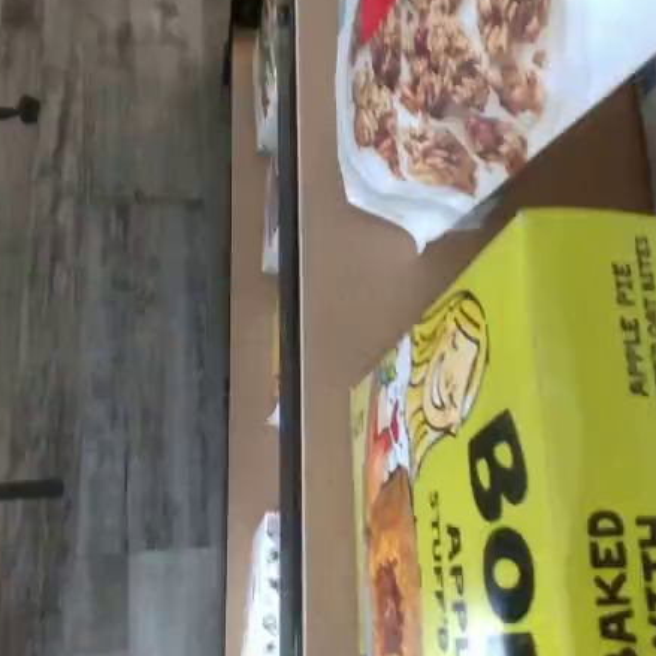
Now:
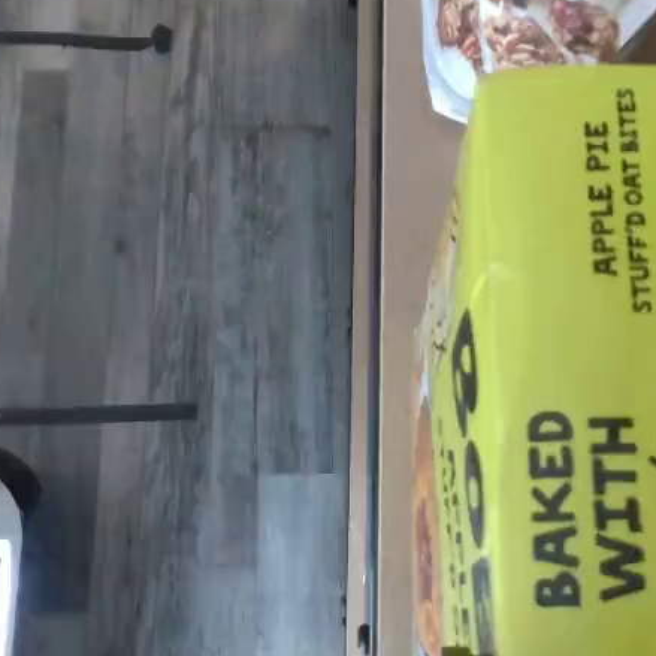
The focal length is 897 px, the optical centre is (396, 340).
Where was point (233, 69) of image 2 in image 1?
[103, 141]
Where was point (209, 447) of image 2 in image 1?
[76, 525]
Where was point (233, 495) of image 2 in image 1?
[102, 575]
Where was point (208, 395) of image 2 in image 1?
[75, 471]
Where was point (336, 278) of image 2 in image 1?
[211, 349]
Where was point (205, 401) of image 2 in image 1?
[71, 477]
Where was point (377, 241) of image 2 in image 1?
[296, 320]
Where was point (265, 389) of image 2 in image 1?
[136, 463]
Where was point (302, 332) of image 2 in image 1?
[175, 404]
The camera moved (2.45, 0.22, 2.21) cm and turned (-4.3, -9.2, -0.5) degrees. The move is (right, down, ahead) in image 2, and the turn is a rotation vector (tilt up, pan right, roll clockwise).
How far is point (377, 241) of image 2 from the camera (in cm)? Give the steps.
Match in image 1: (296, 320)
Lens distortion: small
With the camera's turn undone = (296, 320) rotated by (4.3, 9.2, 0.5) degrees = (441, 252)
Disparity in x = 441 - 377 = 64 px
Pixels from centre = 441 - 396 = 45 px
Depth = (focal length × move right - pixels from centre × move ahead) / disparity = (897 × 2.45 - 45 × 2.21) / 64 = (2197.65 - 99.45) / 64 = 2098.2 / 64 = 32.8 cm
